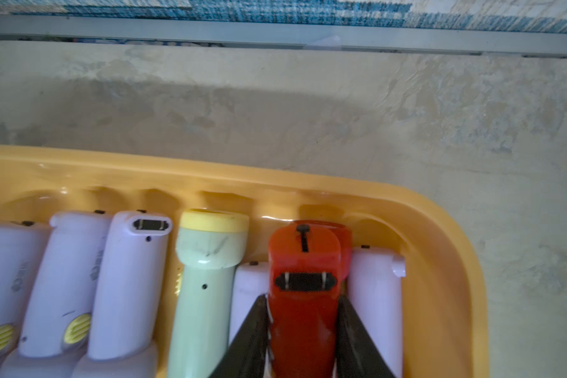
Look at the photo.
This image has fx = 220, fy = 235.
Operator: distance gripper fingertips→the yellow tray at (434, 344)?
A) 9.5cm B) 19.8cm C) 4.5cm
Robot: A
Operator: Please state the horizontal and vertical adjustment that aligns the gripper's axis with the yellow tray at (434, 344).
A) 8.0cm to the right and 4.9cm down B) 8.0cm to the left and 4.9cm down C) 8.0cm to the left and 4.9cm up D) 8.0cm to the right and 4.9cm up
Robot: A
